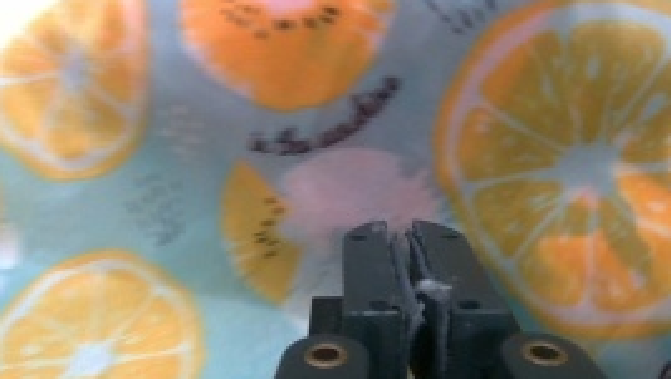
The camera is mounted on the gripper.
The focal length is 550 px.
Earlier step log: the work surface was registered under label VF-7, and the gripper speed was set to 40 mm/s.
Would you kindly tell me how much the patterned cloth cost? I'm sorry, but the price of the cloth can't be told from this photo.
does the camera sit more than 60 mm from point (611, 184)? Yes.
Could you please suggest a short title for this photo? Gripper over fruit-print fabric
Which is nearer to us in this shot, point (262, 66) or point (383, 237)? Point (383, 237).
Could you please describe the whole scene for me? A dark two-fingered gripper reaches in from the bottom of the view, with its fingers close together. Behind it is a pale blue-green surface printed with orange citrus slices and other fruit shapes. The picture is somewhat blurry, and the top left corner is brightly lit.
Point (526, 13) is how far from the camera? 139 mm.
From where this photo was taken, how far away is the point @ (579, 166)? 130 mm.
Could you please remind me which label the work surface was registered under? VF-7
